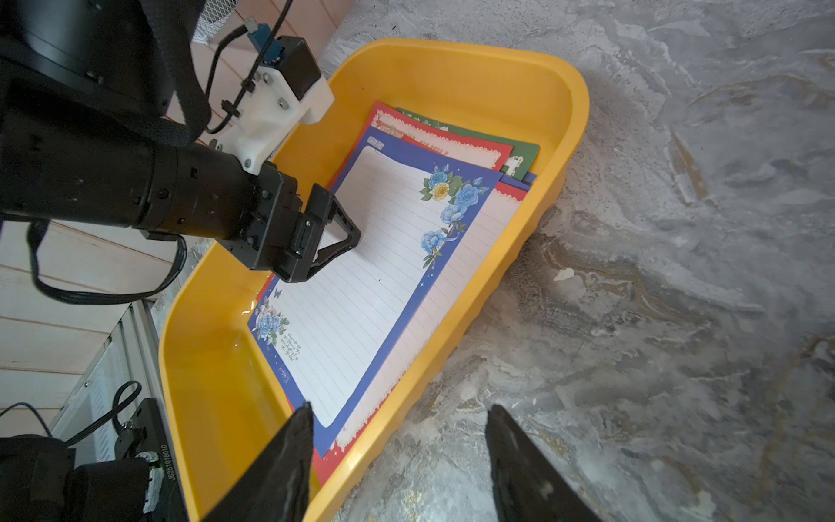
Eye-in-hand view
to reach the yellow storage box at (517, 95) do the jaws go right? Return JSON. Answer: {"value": true}
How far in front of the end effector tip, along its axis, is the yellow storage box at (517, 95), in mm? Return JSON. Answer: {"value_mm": 177}
